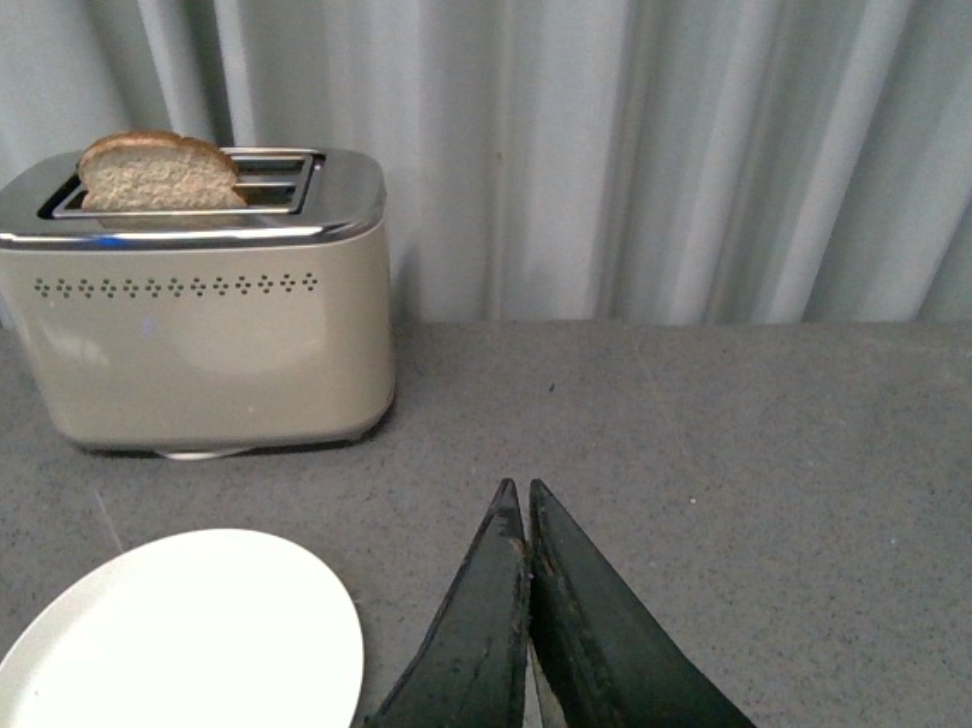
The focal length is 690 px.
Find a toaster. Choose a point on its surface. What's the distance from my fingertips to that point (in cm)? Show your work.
Where the fingertips would meet: at (501, 498), depth ≈ 10.0 cm
Toaster: at (198, 328), depth ≈ 43.3 cm
Forward = object depth − fingertip depth = 43.3 − 10.0 = 33.3 cm
Right of the fingertips ≈ -16.6 cm
Down from the fingertips ≈ -3.3 cm
Distance = √(forward² + right² + down²) = √(33.3² + (-16.6)² + (-3.3)²) = 37.4 cm
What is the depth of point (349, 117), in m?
0.620
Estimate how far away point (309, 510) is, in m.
0.463
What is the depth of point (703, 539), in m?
0.439
